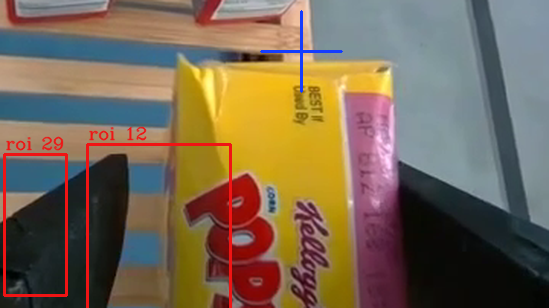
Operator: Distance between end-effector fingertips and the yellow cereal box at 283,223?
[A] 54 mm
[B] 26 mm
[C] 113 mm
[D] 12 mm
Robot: [B]
